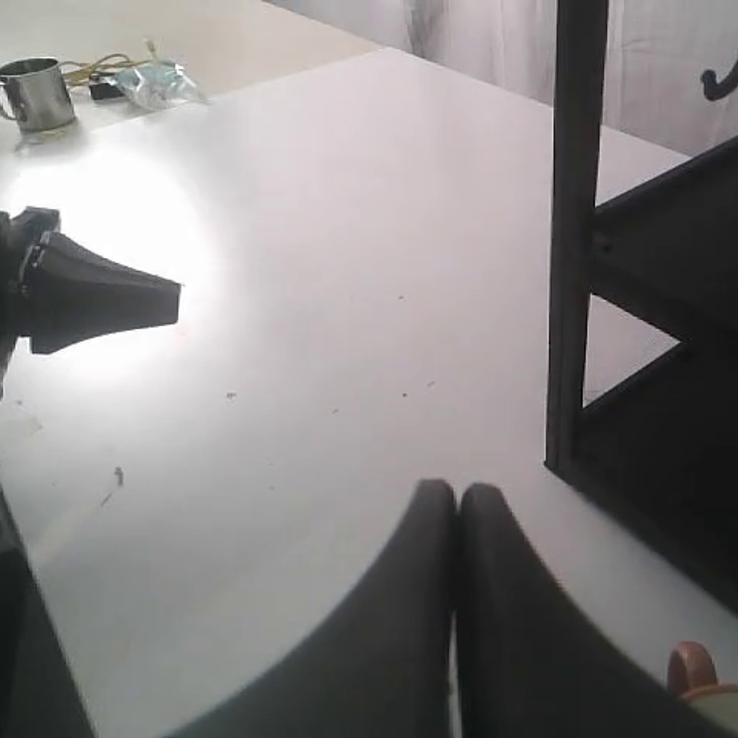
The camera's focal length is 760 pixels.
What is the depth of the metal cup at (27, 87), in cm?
115.5
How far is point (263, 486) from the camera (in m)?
0.53
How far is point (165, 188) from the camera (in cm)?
92.9
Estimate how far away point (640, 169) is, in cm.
87.3
